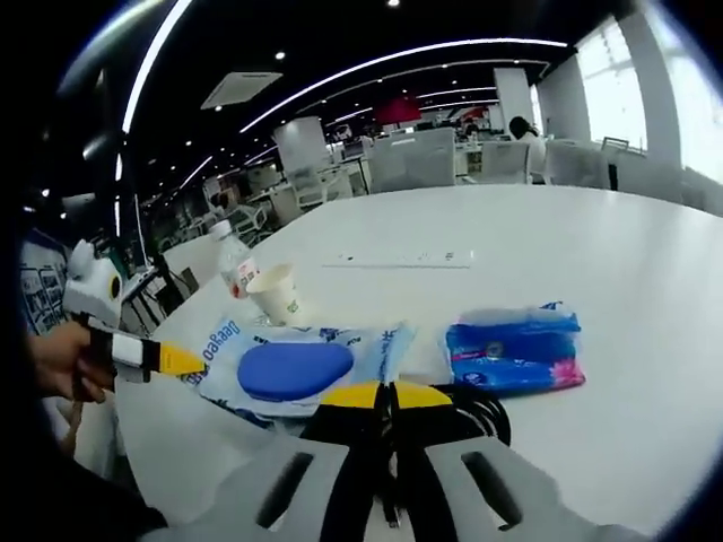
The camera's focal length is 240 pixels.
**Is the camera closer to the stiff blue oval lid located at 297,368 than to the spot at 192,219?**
Yep

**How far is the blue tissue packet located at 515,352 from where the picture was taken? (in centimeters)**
Approximately 19.4 cm

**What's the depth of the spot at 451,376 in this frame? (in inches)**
Approximately 7.7 in

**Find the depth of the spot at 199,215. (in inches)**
Approximately 179.2 in

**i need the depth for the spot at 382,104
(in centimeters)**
Approximately 303.1 cm

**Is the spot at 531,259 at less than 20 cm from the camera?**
Nope

